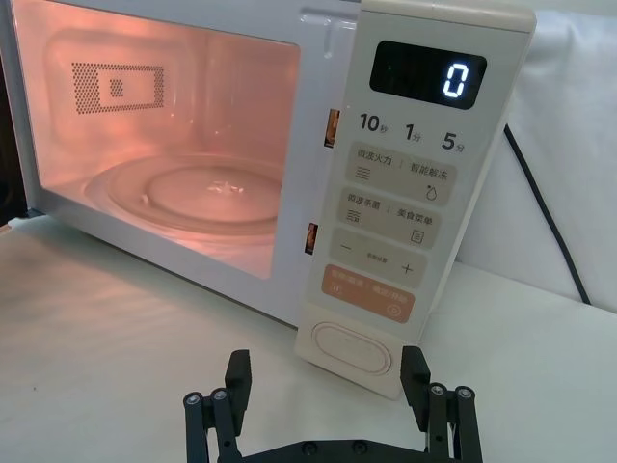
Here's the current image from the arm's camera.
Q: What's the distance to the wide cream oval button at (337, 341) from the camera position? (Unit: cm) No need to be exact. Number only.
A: 26
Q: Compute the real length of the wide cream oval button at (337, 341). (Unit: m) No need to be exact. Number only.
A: 0.06
